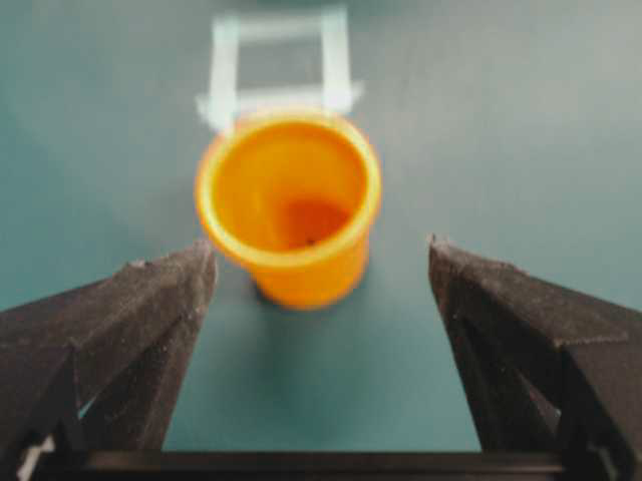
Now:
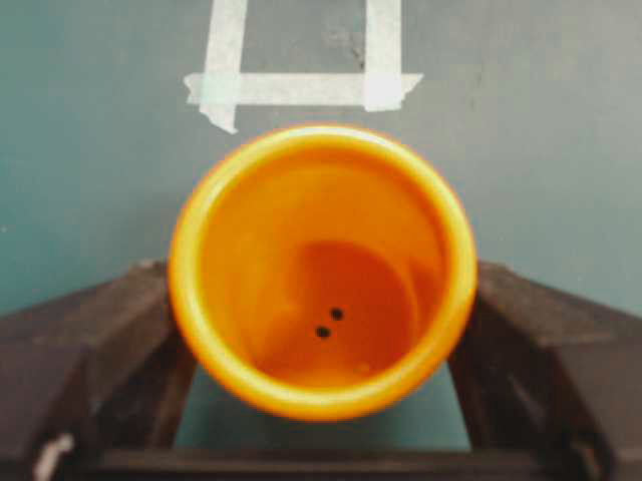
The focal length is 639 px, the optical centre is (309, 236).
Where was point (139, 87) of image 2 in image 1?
[166, 106]
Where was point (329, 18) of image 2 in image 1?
[297, 50]
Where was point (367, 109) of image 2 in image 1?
[325, 110]
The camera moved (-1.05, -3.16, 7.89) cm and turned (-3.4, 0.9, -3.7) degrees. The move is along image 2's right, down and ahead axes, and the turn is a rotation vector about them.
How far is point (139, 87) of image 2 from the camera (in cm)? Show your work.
Same point in image 1: (166, 106)
Lens distortion: small
With the camera's turn undone = (166, 106) rotated by (3.4, -0.9, 3.7) degrees = (163, 56)
Disparity in y = 56 − 87 = -31 px
Pixels from centre = 56 − 236 = -180 px
Depth = (focal length × move down − pixels from centre × move ahead) ÷ disparity = (639 × (-3.16) − (-180) × 7.89) ÷ (-31) = (-2019.24 − (-1420.2)) ÷ (-31) = -599.04 ÷ (-31) = 19.3 cm
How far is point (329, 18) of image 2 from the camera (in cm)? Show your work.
Same point in image 1: (297, 50)
Lens distortion: small
With the camera's turn undone = (297, 50) rotated by (3.4, -0.9, 3.7) degrees = (300, 7)
Disparity in x = 300 − 329 = -29 px
Pixels from centre = 300 − 309 = -9 px
Depth = (focal length × move right − pixels from centre × move ahead) ÷ disparity = (639 × (-1.05) − (-9) × 7.89) ÷ (-29) = (-670.95 − (-71.01)) ÷ (-29) = -599.94 ÷ (-29) = 20.7 cm
